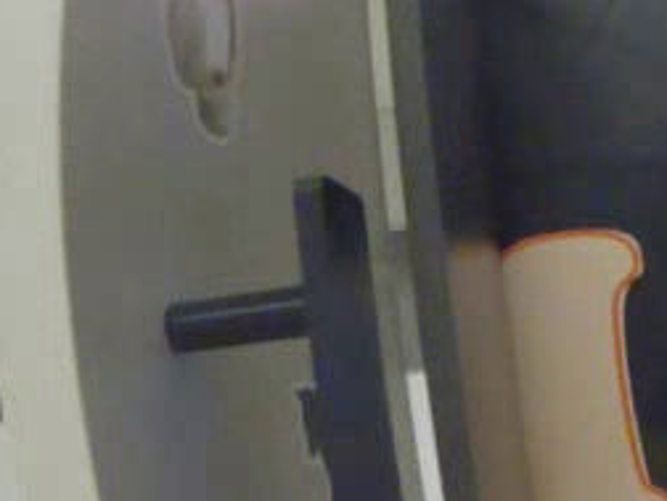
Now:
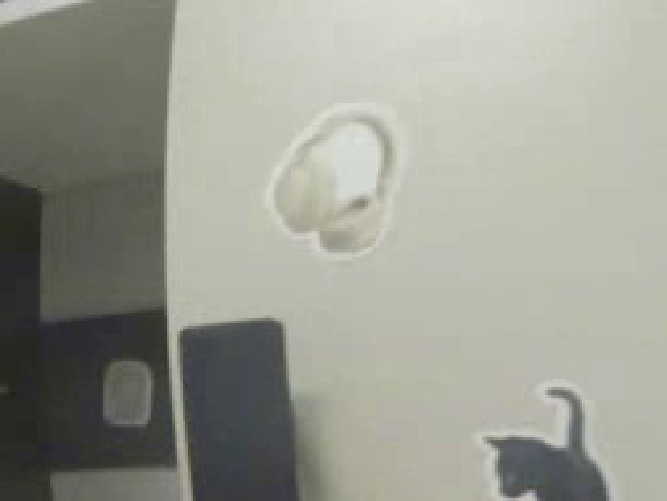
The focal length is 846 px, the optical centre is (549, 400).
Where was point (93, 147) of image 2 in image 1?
out of view
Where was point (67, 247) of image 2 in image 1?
out of view
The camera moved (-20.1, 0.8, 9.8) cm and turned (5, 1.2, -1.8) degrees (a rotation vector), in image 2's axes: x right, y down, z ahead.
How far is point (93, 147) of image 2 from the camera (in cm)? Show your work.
Same point in image 1: out of view, so can't triangulate
Depth by eye ≈ 49.8 cm
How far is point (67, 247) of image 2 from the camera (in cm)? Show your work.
Same point in image 1: out of view, so can't triangulate
Depth by eye ≈ 57.4 cm
